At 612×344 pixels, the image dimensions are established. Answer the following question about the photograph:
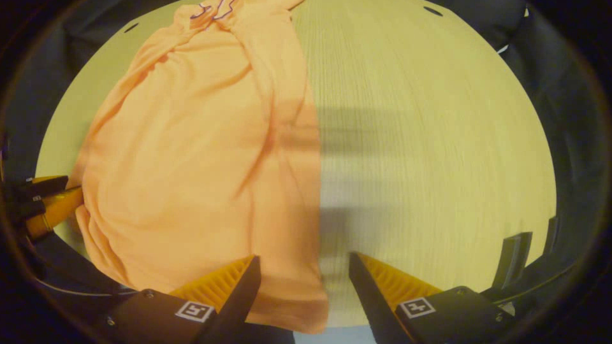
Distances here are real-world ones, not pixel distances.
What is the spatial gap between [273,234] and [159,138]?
0.140 m

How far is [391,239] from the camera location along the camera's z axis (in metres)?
0.133

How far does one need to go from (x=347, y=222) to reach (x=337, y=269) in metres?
0.040

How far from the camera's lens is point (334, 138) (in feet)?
0.505

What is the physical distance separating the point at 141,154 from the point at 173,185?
5.7cm

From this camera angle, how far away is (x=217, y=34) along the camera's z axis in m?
0.190

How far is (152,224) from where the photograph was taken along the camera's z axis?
0.130 meters

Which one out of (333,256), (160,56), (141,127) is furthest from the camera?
(160,56)

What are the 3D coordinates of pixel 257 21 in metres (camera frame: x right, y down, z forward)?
(-0.063, -0.225, 0.195)

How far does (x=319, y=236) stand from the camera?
134mm

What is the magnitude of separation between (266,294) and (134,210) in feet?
0.452

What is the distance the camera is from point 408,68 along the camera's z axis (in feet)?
0.589

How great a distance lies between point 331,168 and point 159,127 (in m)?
0.162

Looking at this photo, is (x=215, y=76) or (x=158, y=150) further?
(x=215, y=76)

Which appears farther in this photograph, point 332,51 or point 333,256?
point 332,51

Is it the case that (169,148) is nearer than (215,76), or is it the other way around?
(169,148)

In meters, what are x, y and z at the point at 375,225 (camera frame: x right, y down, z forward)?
(0.050, 0.043, 0.136)

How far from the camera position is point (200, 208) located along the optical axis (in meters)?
0.135

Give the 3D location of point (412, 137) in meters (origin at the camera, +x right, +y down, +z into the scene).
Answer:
(0.091, -0.033, 0.155)

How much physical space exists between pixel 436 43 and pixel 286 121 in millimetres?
286

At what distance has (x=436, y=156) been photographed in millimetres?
150

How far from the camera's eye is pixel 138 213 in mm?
130

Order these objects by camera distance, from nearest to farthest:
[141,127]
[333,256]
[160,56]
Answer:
[333,256] → [141,127] → [160,56]
